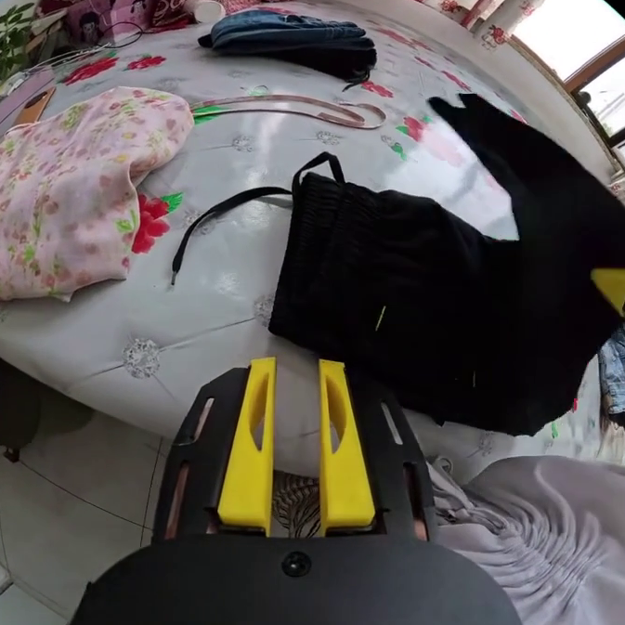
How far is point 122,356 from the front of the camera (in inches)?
7.97

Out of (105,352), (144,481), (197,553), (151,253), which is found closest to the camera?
(197,553)

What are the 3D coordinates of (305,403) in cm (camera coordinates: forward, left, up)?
(23.4, 0.6, -8.5)

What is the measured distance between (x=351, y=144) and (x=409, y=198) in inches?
6.79

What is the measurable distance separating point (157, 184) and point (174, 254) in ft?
0.379

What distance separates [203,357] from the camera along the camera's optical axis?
223 millimetres

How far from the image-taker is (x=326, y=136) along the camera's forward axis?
0.378m

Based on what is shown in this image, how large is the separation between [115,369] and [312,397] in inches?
7.59

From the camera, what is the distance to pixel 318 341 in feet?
0.754

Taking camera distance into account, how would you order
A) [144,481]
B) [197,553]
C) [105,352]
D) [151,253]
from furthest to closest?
[144,481]
[151,253]
[105,352]
[197,553]

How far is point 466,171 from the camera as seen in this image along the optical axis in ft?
1.570

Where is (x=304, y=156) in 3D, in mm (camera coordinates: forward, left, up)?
(347, 10, 227)

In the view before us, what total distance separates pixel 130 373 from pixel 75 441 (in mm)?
941

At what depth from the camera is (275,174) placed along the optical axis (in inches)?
12.66

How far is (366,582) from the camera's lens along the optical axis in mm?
33

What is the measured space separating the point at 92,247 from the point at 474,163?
0.725 m

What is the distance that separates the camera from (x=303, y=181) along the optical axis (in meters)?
0.283

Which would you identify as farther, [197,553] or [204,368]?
[204,368]

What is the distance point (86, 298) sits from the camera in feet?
0.675

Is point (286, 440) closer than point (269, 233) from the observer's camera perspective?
Yes

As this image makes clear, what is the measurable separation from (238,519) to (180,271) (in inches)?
9.69

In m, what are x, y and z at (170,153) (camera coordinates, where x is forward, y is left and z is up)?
(0.252, 0.161, 0.194)

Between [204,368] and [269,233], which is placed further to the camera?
[269,233]
